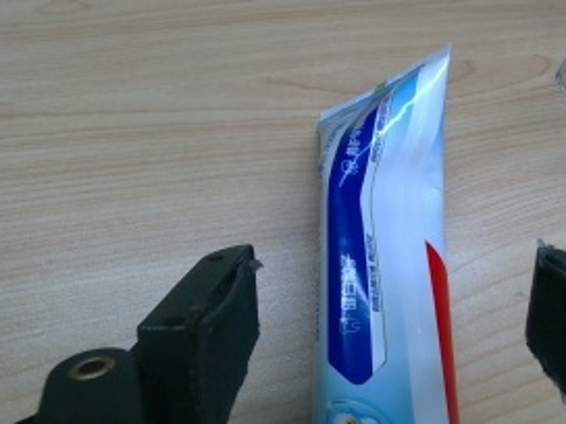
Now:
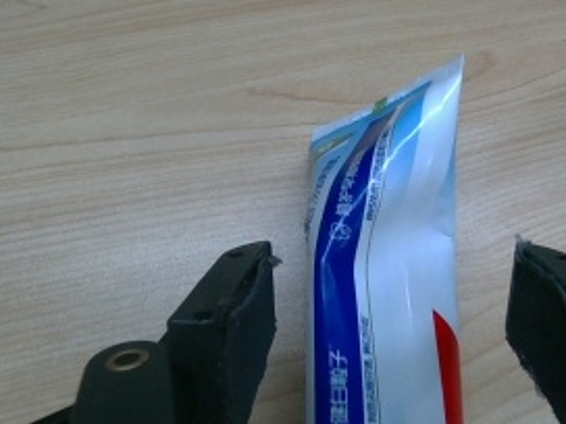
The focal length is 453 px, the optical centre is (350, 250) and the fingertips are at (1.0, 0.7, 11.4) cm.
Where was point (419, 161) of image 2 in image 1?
[414, 121]
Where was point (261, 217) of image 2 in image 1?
[275, 178]
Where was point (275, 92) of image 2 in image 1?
[288, 82]
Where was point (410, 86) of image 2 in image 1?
[406, 70]
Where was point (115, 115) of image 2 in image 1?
[149, 92]
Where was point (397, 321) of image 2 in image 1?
[397, 244]
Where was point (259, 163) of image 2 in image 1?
[273, 136]
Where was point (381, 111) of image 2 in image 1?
[381, 90]
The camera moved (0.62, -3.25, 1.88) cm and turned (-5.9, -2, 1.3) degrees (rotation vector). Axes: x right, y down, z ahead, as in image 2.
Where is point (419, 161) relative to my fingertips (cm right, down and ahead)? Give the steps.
In image 1: (414, 121)
Lens distortion: small
With the camera's turn undone = (414, 121) rotated by (5.9, 2, -1.3) degrees = (429, 66)
Disparity in y = 66 - 161 = -95 px
Pixels from centre = 66 - 250 = -184 px
Depth = (focal length × move down - pixels from centre × move ahead) / disparity = (453 × (-3.25) - (-184) × 1.88) / (-95) = (-1472.25 - (-345.92)) / (-95) = -1126.33 / (-95) = 11.9 cm
Right of the camera = (x - centre x) × depth / focal length = (419 - 350) × 11.9 / 453 = 1.8 cm
Down from the camera = (y - centre y) × depth / focal length = (161 - 250) × 11.9 / 453 = -2.3 cm
Offset = (right, down, depth) - fingertips = (1.8, -2.3, 11.9) - (1.0, 0.7, 11.4) = (0.8, -3.0, 0.5) cm
Would closing now pinch that exact spot? no
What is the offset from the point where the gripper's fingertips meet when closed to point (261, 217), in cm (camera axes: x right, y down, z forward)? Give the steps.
In image 1: (275, 178)
Lens distortion: small
With the camera's turn undone = (275, 178) rotated by (5.9, 2, -1.3) degrees = (288, 131)
Disparity in y = 131 - 217 = -86 px
Pixels from centre = 131 - 250 = -119 px
Depth = (focal length × move down - pixels from centre × move ahead) / disparity = (453 × (-3.25) - (-119) × 1.88) / (-86) = (-1472.25 - (-223.72)) / (-86) = -1248.53 / (-86) = 14.5 cm
Right of the camera = (x - centre x) × depth / focal length = (261 - 350) × 14.5 / 453 = -2.8 cm
Down from the camera = (y - centre y) × depth / focal length = (217 - 250) × 14.5 / 453 = -1.1 cm
Offset = (right, down, depth) - fingertips = (-2.8, -1.1, 14.5) - (1.0, 0.7, 11.4) = (-3.8, -1.8, 3.1) cm
Would closing now pinch that exact spot? no
